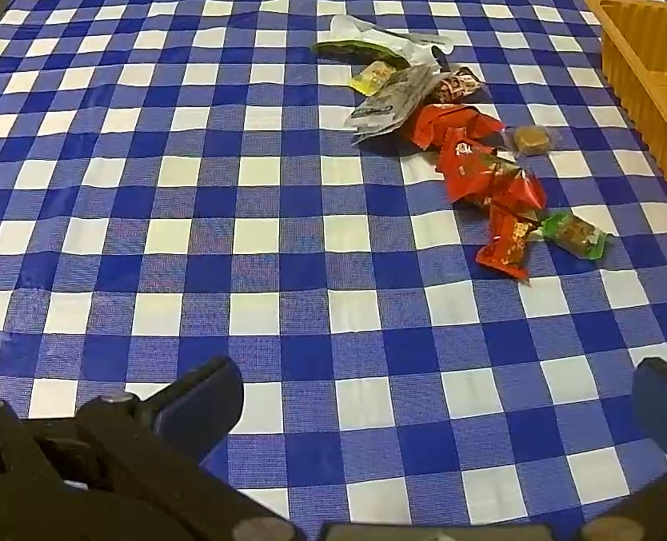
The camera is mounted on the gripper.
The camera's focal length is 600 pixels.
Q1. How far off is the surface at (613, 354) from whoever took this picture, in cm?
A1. 30.8 cm

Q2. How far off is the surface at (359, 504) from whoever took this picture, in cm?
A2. 26.5 cm

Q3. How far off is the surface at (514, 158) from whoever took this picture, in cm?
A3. 40.5 cm

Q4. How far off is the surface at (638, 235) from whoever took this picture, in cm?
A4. 36.2 cm

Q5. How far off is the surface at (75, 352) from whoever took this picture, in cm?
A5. 30.6 cm

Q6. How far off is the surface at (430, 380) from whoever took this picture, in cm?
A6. 30.4 cm

